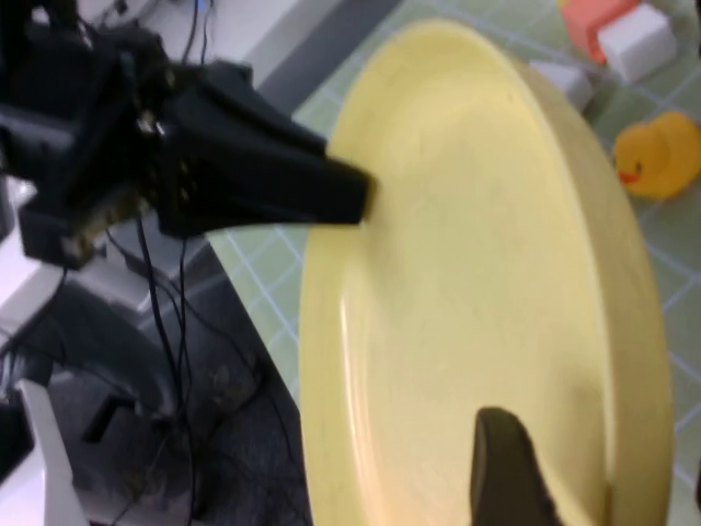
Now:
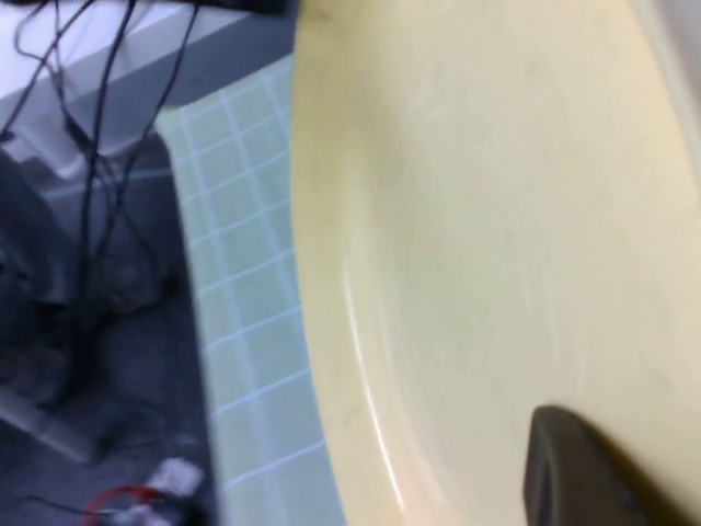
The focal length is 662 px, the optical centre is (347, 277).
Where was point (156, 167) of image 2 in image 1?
[216, 273]
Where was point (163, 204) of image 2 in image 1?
[234, 300]
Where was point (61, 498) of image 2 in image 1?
out of view
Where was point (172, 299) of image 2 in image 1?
[269, 382]
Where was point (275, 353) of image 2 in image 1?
hidden
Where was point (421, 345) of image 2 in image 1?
[411, 273]
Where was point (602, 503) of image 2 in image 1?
on the gripper
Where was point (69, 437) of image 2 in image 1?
out of view
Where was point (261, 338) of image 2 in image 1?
hidden
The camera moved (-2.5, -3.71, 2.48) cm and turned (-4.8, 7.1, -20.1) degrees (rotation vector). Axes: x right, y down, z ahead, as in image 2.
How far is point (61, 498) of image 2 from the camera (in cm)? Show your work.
Match in image 1: out of view, so can't triangulate
Estimated depth ≈ 121.0 cm
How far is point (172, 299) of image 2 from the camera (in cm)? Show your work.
Match in image 1: (269, 382)
Lens distortion: small
With the camera's turn undone = (269, 382) rotated by (4.8, -7.1, 20.1) degrees = (164, 281)
Shift in y = 281 − 299 = -18 px
Pixels from centre = 281 − 277 = 4 px
Depth = (focal length × move down − pixels from centre × move ahead) / shift = (662 × (-3.71) − 4 × 2.48) / (-18) = (-2456.02 − 9.92) / (-18) = -2465.94 / (-18) = 137.0 cm
